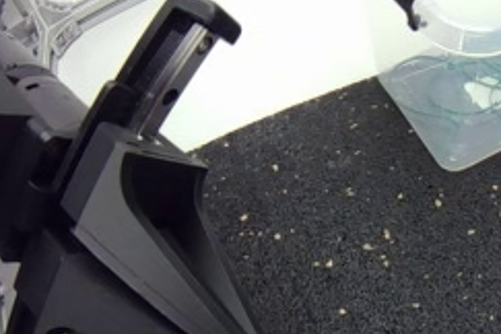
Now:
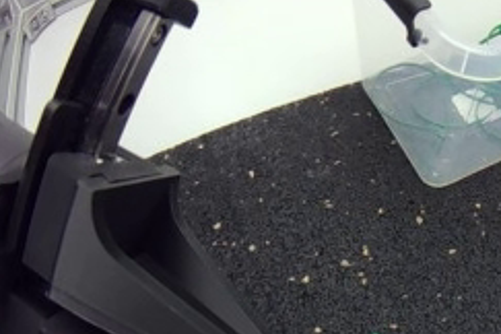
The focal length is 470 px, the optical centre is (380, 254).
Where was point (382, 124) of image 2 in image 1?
[399, 115]
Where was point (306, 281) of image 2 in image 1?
[330, 265]
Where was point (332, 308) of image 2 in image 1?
[356, 290]
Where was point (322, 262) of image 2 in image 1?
[345, 247]
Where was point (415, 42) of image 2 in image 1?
[415, 26]
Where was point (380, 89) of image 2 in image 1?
[396, 82]
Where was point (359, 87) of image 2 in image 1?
[376, 81]
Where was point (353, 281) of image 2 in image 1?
[376, 263]
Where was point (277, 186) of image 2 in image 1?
[300, 178]
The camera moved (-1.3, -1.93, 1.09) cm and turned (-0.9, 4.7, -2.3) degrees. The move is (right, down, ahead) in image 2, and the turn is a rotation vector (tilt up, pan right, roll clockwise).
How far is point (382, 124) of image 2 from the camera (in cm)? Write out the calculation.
Match in image 1: (399, 115)
Lens distortion: too large to triangulate
Depth ≈ 40.6 cm
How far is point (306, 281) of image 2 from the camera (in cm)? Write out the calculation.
Match in image 1: (330, 265)
Lens distortion: small
Without the rotation = (330, 265) rotated by (0.9, -4.7, 2.3) degrees = (290, 255)
Disparity in y = 255 - 281 = -26 px
Pixels from centre = 255 - 254 = 1 px
Depth = (focal length × move down - pixels from centre × move ahead) / disparity = (470 × (-1.93) - 1 × 1.09) / (-26) = (-907.1 - 1.09) / (-26) = -908.19 / (-26) = 34.9 cm
